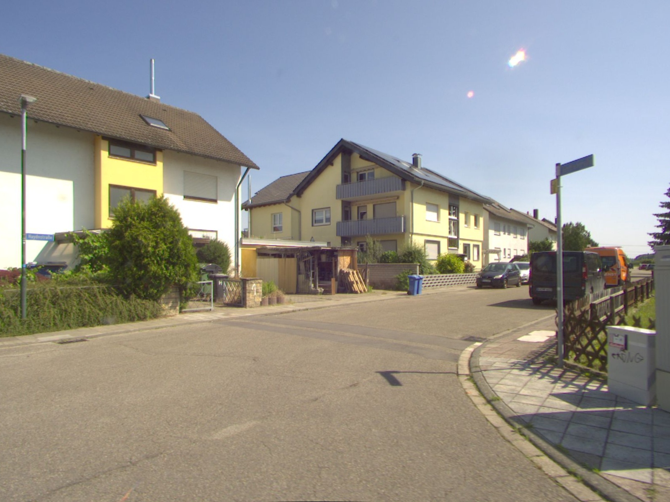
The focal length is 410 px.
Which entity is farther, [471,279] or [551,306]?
[471,279]

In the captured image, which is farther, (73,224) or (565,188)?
(73,224)

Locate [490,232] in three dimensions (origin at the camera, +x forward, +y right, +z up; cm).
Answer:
(4616, 1708, 196)

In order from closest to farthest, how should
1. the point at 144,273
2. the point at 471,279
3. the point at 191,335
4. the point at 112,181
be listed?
the point at 191,335
the point at 144,273
the point at 112,181
the point at 471,279

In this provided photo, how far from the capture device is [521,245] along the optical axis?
5483 centimetres

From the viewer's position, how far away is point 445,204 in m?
33.0

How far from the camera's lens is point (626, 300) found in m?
12.2

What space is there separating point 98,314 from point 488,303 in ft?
43.9

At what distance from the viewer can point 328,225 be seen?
33.6 m

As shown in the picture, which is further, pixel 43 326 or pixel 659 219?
pixel 659 219

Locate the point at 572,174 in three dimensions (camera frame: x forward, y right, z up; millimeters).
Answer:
(5874, 3285, 1015)

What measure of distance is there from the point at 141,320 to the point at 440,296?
1402 centimetres

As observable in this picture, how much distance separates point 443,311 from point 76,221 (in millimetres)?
14690

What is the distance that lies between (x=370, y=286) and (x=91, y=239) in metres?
15.4

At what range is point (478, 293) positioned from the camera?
72.1 feet

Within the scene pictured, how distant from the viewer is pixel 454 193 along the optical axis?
32.8 metres

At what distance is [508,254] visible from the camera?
50786 mm

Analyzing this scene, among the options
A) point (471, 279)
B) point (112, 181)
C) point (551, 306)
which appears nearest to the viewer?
point (551, 306)

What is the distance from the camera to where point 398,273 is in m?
24.3

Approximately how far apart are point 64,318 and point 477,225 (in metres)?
35.1

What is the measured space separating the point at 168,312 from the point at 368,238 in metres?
22.1

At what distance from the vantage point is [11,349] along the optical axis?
294 inches

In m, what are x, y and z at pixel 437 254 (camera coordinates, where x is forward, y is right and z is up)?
(32.19, 7.93, -0.25)
